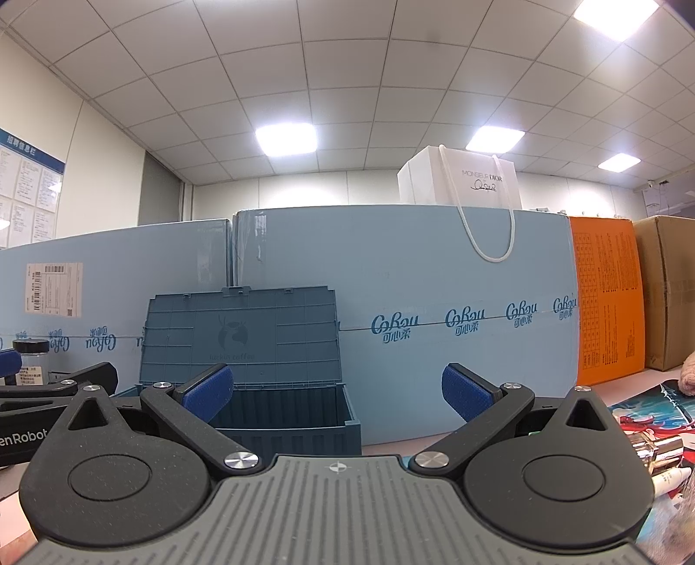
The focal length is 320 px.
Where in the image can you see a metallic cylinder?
(660, 450)

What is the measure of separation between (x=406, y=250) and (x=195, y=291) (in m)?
0.24

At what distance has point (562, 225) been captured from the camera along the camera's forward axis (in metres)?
0.38

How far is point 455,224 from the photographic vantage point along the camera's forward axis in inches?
14.18

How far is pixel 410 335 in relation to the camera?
34.5cm

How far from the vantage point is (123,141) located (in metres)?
2.40

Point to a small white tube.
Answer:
(671,478)

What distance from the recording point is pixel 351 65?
6.549ft

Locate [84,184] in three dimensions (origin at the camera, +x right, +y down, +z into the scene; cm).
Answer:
(-202.2, -84.3, 192.5)

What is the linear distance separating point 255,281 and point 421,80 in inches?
102.06

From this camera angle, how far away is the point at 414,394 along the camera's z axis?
0.34 m

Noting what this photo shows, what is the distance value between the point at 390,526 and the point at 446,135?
3686mm

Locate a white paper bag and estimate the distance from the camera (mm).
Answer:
[461,183], 386 mm

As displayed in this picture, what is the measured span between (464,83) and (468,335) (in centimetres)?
266.8

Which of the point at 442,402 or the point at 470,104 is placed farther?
the point at 470,104

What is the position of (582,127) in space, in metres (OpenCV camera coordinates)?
(2.692, -1.769, 2.449)

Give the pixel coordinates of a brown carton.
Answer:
(669, 291)

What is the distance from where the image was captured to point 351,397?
33.6 cm

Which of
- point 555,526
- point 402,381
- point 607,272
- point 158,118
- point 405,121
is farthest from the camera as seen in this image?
point 405,121

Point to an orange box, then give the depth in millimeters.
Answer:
(608, 300), 399 millimeters

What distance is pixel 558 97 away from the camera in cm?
206.4

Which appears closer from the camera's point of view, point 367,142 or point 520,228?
point 520,228
